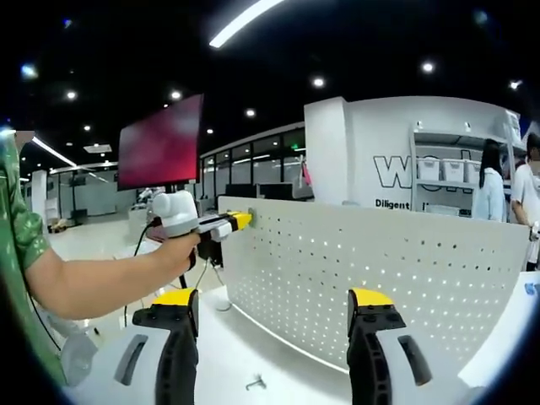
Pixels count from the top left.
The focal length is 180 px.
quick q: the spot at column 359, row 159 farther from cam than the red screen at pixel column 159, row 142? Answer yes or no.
Yes.
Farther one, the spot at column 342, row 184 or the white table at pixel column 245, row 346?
The spot at column 342, row 184.
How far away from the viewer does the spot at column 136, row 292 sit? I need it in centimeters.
19.7 centimeters.
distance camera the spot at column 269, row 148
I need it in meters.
4.349 meters.
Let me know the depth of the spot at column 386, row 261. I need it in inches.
8.1 inches.
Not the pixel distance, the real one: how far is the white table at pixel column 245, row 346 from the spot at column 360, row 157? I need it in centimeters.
276.4 centimeters.
